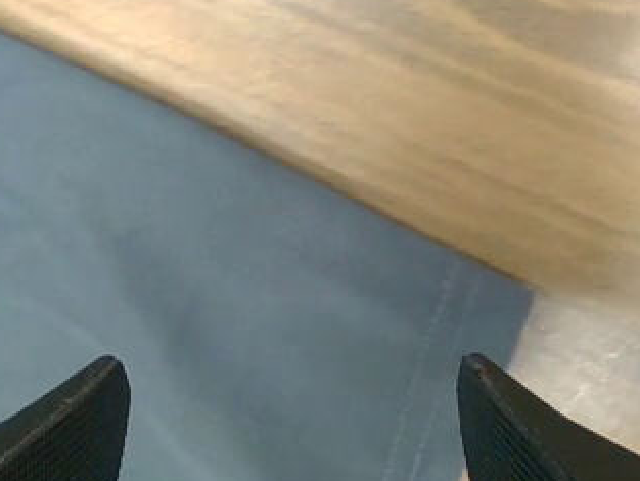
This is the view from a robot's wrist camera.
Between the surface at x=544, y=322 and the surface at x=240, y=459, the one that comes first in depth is the surface at x=544, y=322.
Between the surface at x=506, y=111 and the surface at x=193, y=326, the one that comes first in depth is the surface at x=506, y=111.
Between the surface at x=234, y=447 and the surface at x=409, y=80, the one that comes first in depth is the surface at x=409, y=80.
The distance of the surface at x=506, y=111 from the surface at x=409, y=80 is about 2 cm.
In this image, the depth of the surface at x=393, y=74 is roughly 19 cm.
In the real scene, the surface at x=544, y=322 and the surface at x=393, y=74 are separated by 7 cm, point to point.
